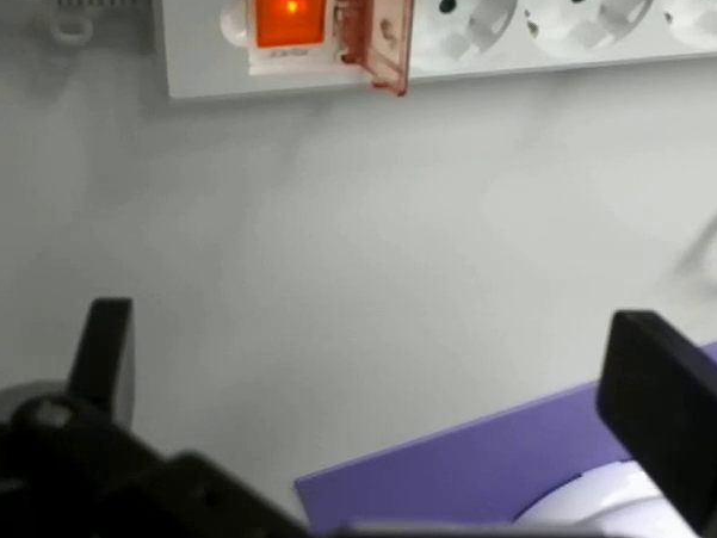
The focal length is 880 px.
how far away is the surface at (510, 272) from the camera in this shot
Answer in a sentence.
In this image, the depth of the surface at (510, 272) is roughly 37.9 cm.
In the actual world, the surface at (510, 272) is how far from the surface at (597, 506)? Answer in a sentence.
The vector from the surface at (510, 272) to the surface at (597, 506) has a length of 15.3 cm.
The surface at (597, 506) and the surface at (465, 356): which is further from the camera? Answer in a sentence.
Between the surface at (597, 506) and the surface at (465, 356), the object deeper in the scene is the surface at (597, 506).
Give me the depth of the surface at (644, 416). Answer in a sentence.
The surface at (644, 416) lies at roughly 15.8 cm from the camera.
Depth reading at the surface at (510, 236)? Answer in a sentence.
From where the picture was taken, the surface at (510, 236) is about 36.9 cm away.
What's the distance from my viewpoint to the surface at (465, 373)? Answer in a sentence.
The surface at (465, 373) has a depth from the camera of 40.4 cm.
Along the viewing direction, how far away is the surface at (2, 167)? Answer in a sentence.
Seen from the camera, the surface at (2, 167) lies at a depth of 29.4 cm.
